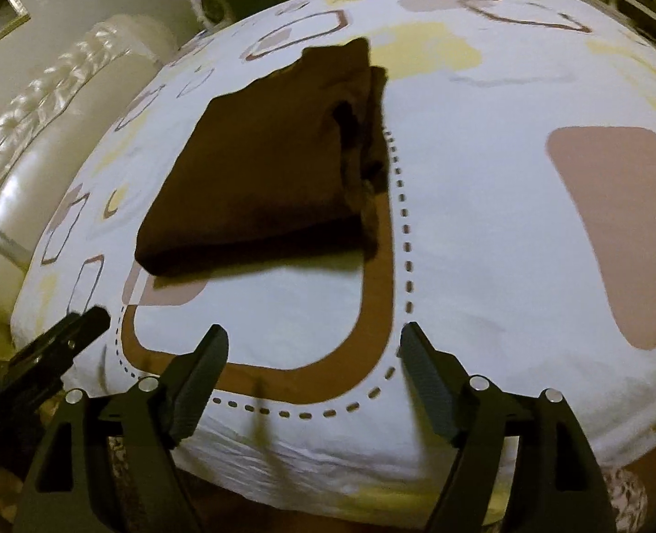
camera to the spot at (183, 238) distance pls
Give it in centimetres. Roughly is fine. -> 17 cm
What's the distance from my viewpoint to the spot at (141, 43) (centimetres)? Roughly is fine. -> 93 cm
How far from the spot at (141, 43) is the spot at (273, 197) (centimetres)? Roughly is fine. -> 173 cm
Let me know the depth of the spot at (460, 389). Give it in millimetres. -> 75 mm
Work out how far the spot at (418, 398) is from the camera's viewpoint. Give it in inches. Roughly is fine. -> 4 in
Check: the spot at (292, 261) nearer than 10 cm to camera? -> no
